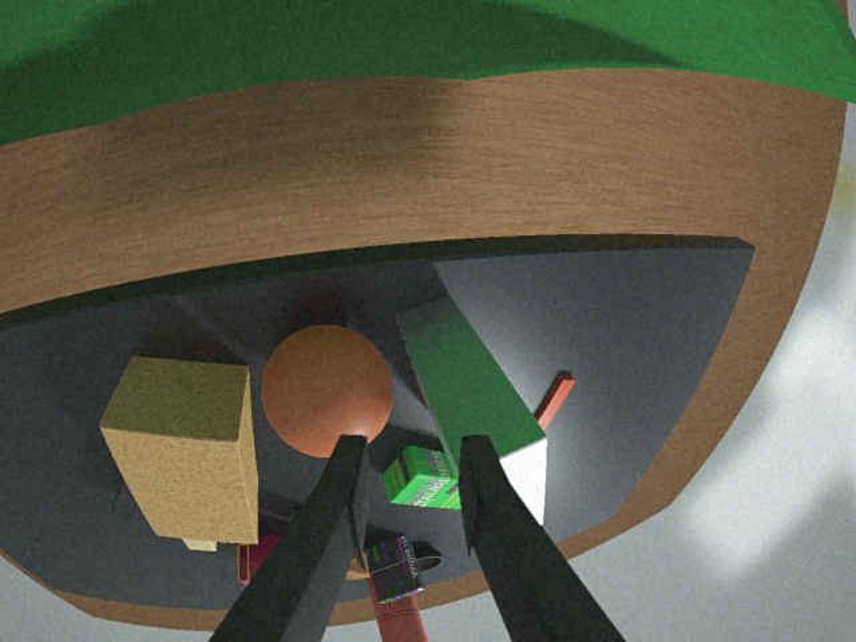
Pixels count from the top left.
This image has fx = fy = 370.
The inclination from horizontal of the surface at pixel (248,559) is 90 degrees.
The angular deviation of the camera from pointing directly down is 36 degrees.
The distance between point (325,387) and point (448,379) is 5.2 centimeters.
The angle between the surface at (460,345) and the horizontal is 90 degrees.
